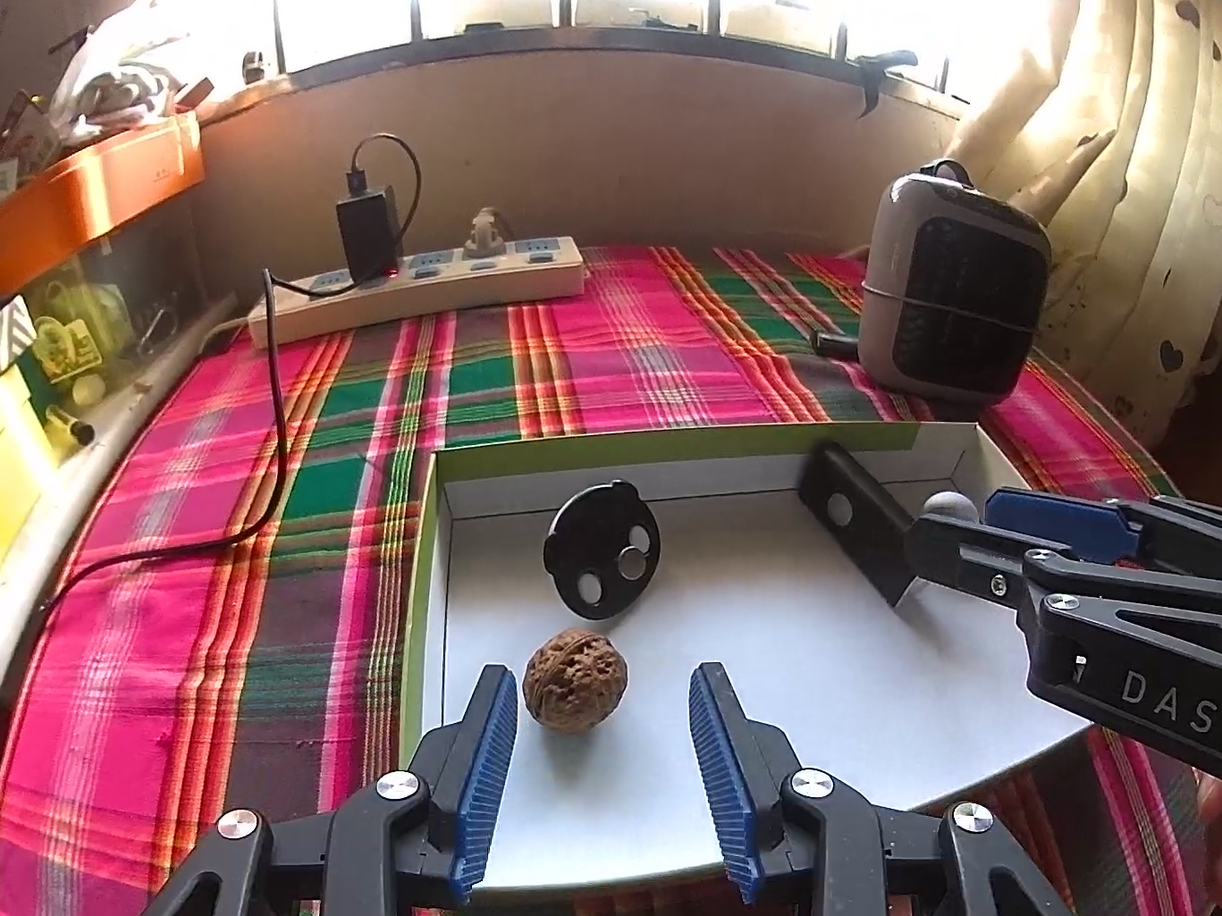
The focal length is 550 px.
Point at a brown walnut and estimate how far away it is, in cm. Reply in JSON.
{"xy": [576, 682], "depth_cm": 14.4}
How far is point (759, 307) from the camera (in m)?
0.37
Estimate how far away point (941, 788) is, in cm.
13.9
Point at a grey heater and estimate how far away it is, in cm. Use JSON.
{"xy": [950, 306], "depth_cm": 24.2}
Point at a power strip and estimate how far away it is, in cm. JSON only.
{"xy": [421, 285], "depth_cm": 34.3}
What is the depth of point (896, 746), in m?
0.15
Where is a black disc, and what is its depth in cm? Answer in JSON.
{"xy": [601, 548], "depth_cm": 17.6}
